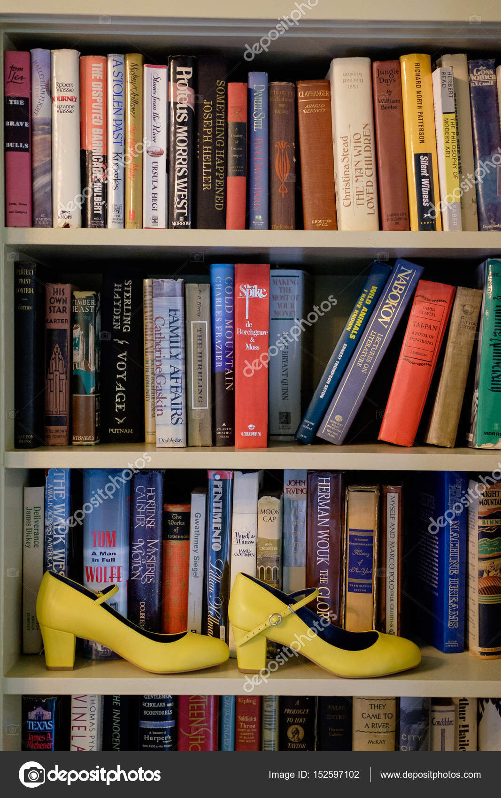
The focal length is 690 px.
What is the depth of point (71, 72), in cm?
82.5
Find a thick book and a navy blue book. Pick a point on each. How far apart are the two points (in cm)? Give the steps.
Thick book: at (368, 352), depth ≈ 86.5 cm
Navy blue book: at (344, 351), depth ≈ 87.5 cm
Difference in the image plane ≈ 3.0 cm
Depth difference = 87.5 - 86.5 = 1.0 cm
Total distance = √(difference in the image plane² + depth difference²) = √(3.0² + 1.0²) = 3.2 cm
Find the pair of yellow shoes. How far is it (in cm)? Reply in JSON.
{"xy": [206, 651], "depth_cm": 83.9}
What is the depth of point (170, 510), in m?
0.88
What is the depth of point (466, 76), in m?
0.83
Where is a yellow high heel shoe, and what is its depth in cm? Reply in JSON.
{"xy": [113, 632], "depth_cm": 84.3}
